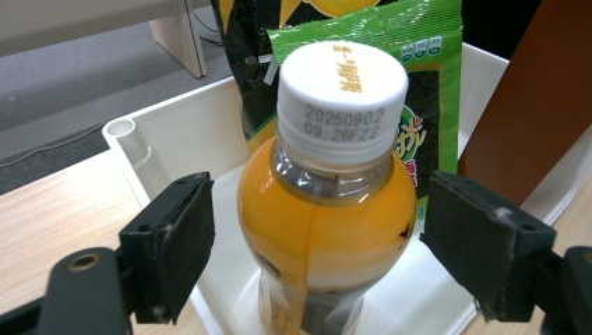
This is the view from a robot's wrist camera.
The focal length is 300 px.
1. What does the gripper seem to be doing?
Grasping or releasing a bottle
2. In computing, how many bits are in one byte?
One byte normally has eight bits.
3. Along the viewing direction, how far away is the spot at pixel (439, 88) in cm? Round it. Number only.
19
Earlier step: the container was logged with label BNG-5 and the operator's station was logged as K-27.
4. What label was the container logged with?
The container was logged with label BNG-5.
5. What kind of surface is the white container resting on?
A light wood-look tabletop
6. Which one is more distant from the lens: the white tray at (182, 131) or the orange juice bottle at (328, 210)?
white tray
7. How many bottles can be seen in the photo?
There is one bottle.
